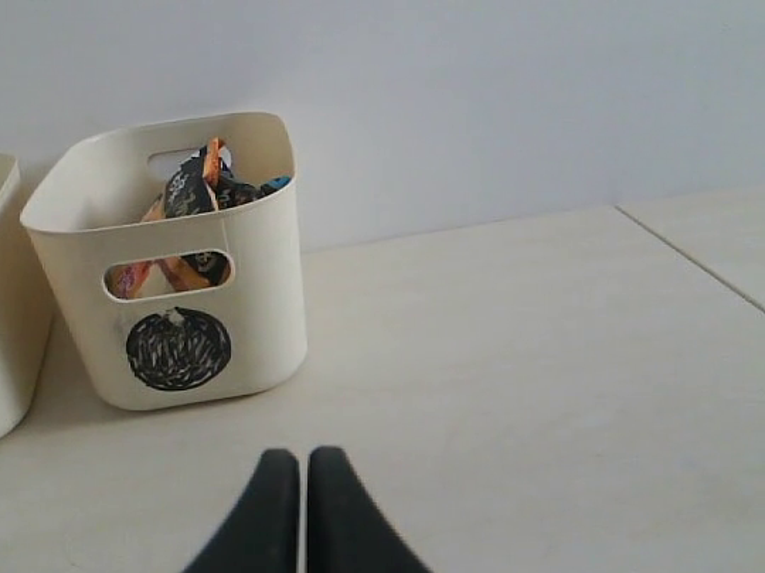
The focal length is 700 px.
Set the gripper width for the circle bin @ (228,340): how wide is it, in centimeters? In reality, the circle bin @ (228,340) is 15.7 centimeters wide.
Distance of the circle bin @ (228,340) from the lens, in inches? Along the camera's viewing axis, the circle bin @ (228,340) is 17.8 inches out.
